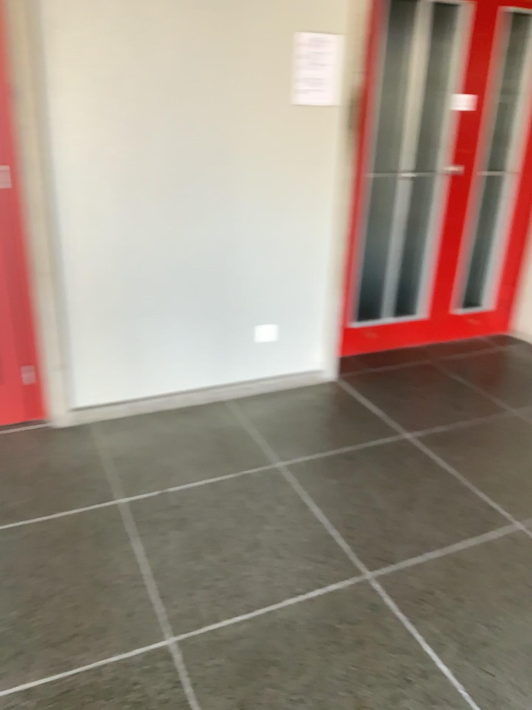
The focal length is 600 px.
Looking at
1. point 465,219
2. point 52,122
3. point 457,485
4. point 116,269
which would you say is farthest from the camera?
point 465,219

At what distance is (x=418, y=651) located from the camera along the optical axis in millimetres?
1715

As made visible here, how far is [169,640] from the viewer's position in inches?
67.3

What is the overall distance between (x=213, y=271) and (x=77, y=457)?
3.41ft

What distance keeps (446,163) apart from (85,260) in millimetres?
2124

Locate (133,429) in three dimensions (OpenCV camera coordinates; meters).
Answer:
(-0.62, 0.36, 2.78)

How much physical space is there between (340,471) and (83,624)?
119 cm

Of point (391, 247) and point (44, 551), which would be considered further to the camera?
point (391, 247)

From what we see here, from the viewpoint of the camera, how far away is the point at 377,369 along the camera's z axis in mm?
3521

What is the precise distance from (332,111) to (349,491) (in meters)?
1.71

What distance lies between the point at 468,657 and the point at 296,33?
2449 millimetres

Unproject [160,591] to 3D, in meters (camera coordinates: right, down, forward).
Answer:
(-0.34, 0.75, 1.88)

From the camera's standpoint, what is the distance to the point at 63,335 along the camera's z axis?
2.64 meters

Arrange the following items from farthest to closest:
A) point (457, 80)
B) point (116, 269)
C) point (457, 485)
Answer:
point (457, 80) → point (116, 269) → point (457, 485)

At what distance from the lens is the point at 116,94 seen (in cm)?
238

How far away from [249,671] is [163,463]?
1064mm

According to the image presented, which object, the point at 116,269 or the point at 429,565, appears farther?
the point at 116,269

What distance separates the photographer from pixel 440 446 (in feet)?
9.03

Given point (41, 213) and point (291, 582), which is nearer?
point (291, 582)

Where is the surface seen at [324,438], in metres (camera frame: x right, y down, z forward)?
(0.27, 0.40, 2.79)

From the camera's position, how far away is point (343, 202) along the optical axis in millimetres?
2955

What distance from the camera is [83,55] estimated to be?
229 centimetres

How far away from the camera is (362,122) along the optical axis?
2877 millimetres
